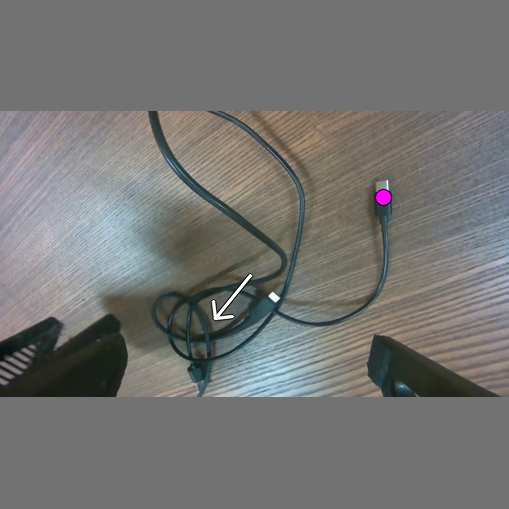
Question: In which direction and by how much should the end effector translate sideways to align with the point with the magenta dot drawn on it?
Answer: right: 86 millimetres

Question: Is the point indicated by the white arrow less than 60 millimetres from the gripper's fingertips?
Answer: no

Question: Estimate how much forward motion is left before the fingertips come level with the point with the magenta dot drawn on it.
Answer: 98 millimetres

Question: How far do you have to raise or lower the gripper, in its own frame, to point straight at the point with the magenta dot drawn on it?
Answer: up: 35 millimetres

